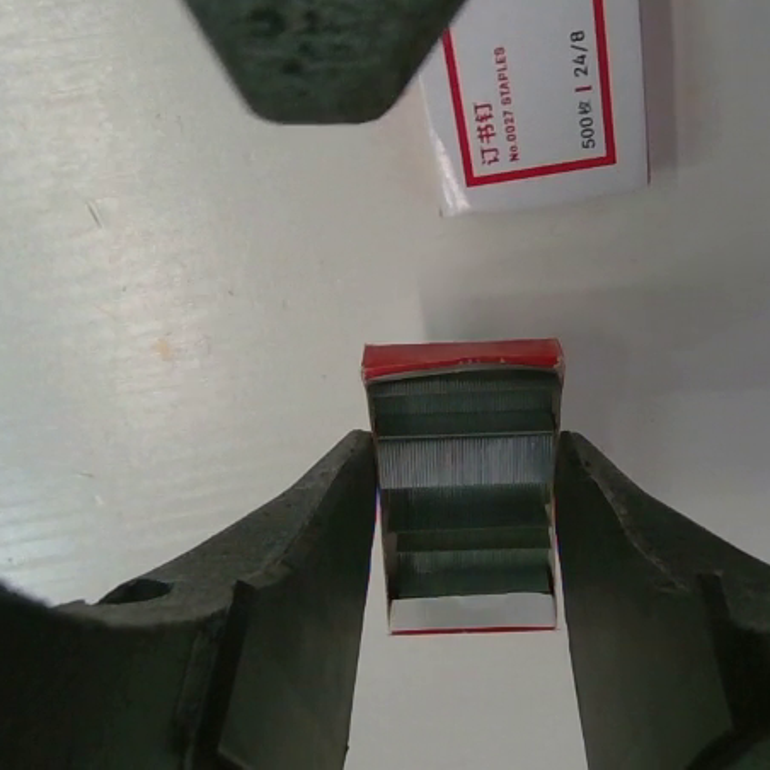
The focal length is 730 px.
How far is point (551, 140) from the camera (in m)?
0.136
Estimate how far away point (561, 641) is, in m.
0.199
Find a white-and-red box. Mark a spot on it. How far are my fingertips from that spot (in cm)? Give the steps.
Where the fingertips would meet: pixel (464, 446), depth ~ 14.9 cm
White-and-red box: pixel (534, 63), depth ~ 13.0 cm
Ahead = object depth - fingertip depth = 13.0 - 14.9 = -1.9 cm
Right of the fingertips ~ 1.3 cm
Down from the fingertips ~ -7.0 cm
Distance = sqrt(ahead**2 + right**2 + down**2) = sqrt((-1.9)**2 + 1.3**2 + (-7.0)**2) = 7.4 cm
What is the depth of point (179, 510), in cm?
17.9
